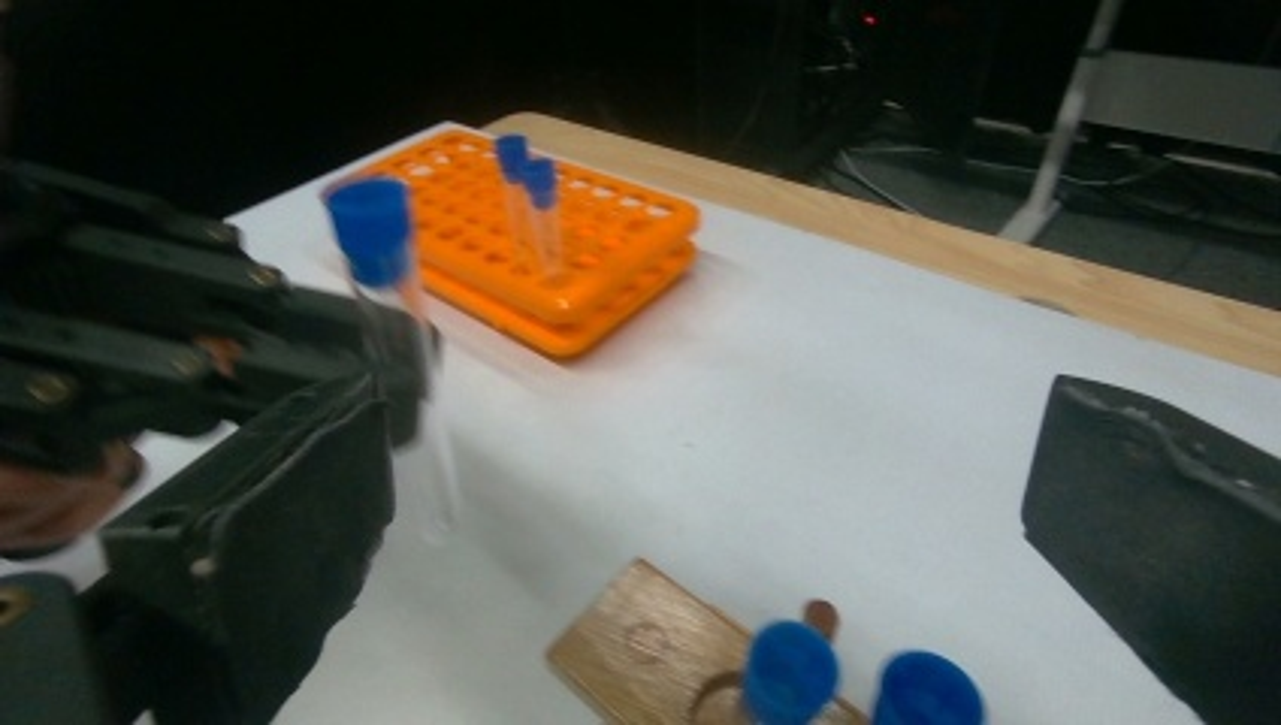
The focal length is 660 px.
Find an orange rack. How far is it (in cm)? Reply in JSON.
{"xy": [629, 225], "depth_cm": 38.6}
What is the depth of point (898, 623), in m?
0.242
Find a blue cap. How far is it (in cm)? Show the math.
Pixel: (367, 203)
Opposite edges: (367, 179), (367, 285)
Size in pixels = 285 - 179 = 106 px
Physical size ~ 2.2 cm
Distance = focal length * physical size / size in pixels = 660 * 2.2 / 106 = 13.7 cm
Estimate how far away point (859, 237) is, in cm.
48.0
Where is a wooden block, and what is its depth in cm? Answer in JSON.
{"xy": [651, 644], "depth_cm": 15.6}
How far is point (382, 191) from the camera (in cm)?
13.3
